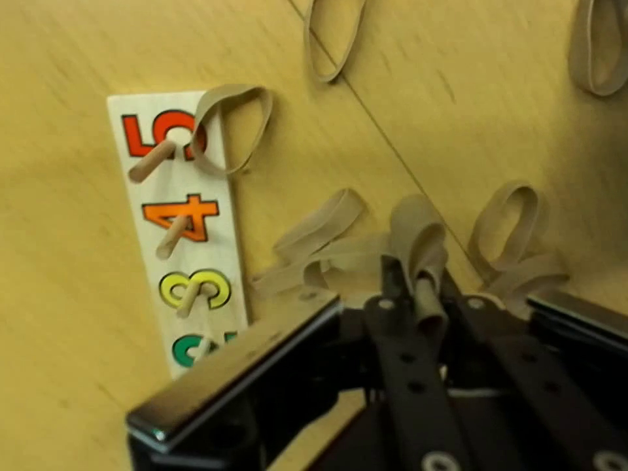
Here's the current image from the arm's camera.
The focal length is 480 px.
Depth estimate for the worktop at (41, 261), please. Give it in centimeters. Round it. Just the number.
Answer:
29
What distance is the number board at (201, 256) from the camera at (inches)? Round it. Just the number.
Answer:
11
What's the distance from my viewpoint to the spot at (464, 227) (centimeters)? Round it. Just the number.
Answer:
27
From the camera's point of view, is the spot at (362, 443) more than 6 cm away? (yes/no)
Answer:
Yes
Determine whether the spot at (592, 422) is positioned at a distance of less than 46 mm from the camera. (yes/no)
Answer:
No
